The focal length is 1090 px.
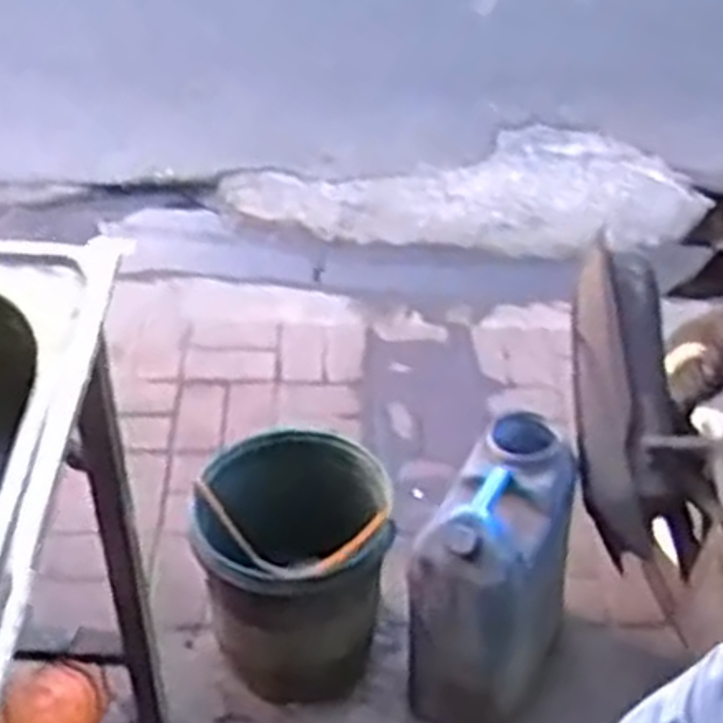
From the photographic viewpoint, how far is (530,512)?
5.344ft

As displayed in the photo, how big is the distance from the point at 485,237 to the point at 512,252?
79 millimetres

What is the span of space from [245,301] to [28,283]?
1.900m

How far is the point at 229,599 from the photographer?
163.5 centimetres

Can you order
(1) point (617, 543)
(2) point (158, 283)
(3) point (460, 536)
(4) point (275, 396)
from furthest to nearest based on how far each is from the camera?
(2) point (158, 283), (4) point (275, 396), (1) point (617, 543), (3) point (460, 536)

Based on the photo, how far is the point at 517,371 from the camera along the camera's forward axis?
2.435 m

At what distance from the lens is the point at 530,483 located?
1639 millimetres

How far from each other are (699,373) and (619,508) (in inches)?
10.16

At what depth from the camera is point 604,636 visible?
6.091 feet

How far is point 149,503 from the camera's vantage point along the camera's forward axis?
208.1 centimetres

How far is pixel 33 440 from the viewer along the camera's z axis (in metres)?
0.657

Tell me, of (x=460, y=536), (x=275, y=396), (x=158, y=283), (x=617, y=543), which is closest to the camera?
(x=460, y=536)

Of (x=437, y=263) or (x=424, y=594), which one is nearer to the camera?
(x=424, y=594)

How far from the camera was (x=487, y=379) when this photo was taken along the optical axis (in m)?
2.454

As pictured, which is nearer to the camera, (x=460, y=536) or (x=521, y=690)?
(x=460, y=536)

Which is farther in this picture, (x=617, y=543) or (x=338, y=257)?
(x=338, y=257)

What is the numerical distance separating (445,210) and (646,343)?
103.7 cm

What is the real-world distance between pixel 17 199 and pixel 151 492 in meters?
0.990

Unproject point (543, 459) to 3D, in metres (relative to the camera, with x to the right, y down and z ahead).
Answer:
(0.280, 0.150, 1.668)

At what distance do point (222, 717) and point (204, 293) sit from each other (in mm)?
1151

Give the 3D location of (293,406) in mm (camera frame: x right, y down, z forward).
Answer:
(-144, 95, 2350)

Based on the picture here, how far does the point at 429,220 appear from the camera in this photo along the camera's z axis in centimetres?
273.8

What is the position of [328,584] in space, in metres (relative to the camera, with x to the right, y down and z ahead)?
(-0.048, 0.327, 1.620)
